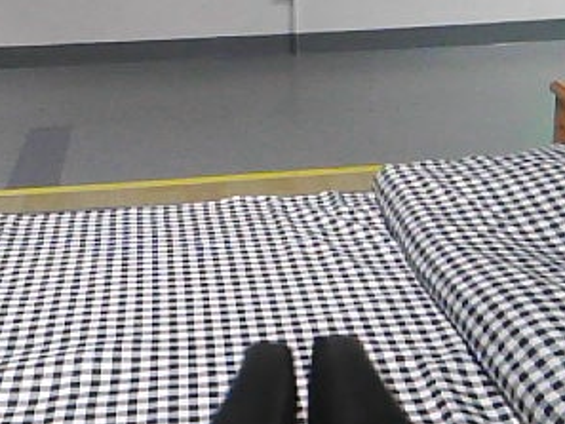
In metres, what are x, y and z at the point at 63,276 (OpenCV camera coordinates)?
(-0.288, 0.085, 1.257)

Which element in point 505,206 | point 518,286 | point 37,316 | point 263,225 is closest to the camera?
point 518,286

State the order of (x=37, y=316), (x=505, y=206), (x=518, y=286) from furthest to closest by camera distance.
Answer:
1. (x=505, y=206)
2. (x=37, y=316)
3. (x=518, y=286)

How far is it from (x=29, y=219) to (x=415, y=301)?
0.65 m

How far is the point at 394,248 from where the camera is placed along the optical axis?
4.289 feet

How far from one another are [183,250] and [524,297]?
510 millimetres

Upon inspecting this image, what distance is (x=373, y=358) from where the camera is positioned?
1039 millimetres

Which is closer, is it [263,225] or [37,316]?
[37,316]

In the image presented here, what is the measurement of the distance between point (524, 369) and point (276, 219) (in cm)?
57.9

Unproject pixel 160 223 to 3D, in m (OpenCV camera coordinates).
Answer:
(-0.184, 0.017, 1.431)

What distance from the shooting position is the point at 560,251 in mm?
1149

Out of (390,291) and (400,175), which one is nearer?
(390,291)

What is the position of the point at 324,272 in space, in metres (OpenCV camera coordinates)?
(0.055, 0.080, 1.246)

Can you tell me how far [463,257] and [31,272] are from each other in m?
0.57

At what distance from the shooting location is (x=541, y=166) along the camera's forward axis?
1370mm

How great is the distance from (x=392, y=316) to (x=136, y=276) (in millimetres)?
350

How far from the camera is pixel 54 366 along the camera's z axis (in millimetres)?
1048

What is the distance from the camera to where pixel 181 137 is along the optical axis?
11.386 ft

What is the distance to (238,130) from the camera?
3.55 m

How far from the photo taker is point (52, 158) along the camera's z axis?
331.0 centimetres

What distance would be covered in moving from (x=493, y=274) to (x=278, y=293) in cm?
27.4

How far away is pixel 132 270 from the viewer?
1.27m

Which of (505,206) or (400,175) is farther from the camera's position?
(400,175)
